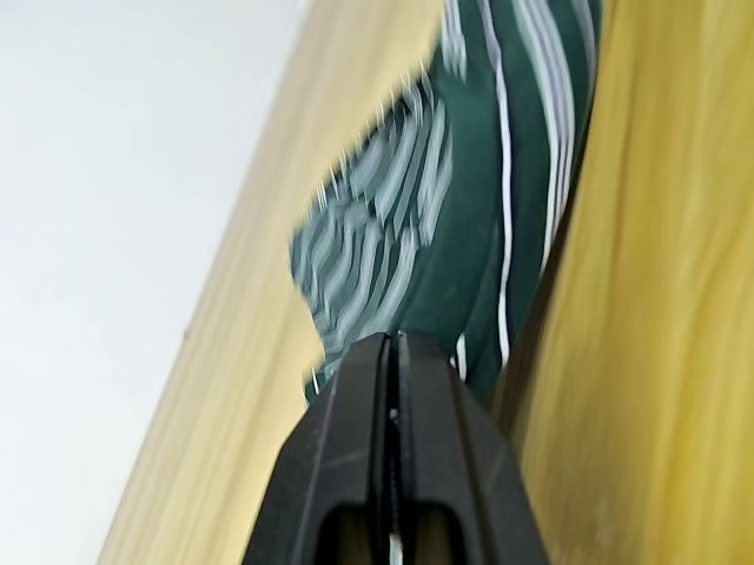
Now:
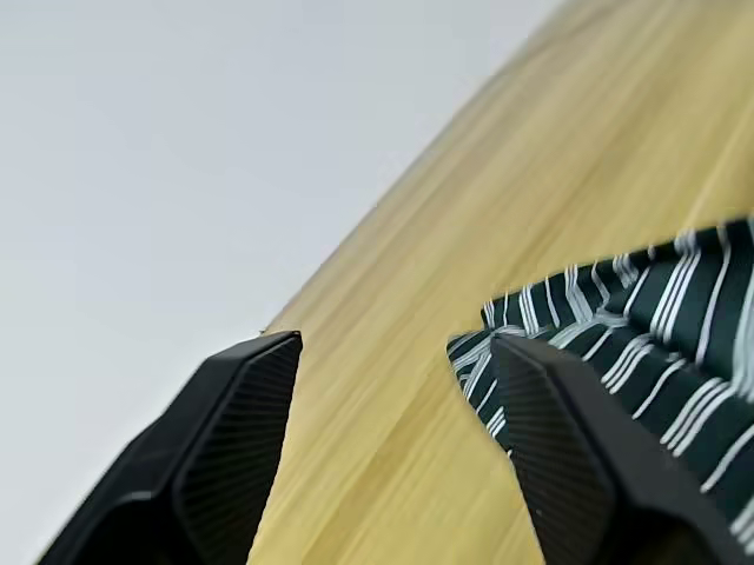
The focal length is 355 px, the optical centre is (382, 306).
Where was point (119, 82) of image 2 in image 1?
out of view
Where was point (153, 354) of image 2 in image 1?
[86, 381]
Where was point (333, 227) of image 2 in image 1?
[210, 210]
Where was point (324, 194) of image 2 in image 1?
[186, 182]
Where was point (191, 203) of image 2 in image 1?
[57, 233]
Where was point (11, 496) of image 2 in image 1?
[15, 545]
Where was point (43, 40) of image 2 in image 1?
out of view
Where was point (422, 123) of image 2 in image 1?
[255, 84]
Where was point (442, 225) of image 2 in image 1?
[290, 173]
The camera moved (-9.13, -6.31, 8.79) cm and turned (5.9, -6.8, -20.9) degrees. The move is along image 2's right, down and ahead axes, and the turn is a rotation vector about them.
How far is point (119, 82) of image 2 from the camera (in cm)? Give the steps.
Same point in image 1: out of view, so can't triangulate
Estimated depth: about 51.2 cm
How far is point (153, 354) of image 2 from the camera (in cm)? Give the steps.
Same point in image 1: (86, 381)
Lens distortion: small
Corrected for the turn = (86, 381) rotated by (-5.9, 6.8, 20.9) degrees = (135, 315)
Disparity in y = 315 - 354 = -39 px
Pixels from centre = 315 - 306 = 9 px
Depth = (focal length * move down - pixels from centre * move ahead) / disparity = (355 * (-6.31) - 9 * 8.79) / (-39) = (-2240.05 - 79.11) / (-39) = -2319.16 / (-39) = 59.5 cm
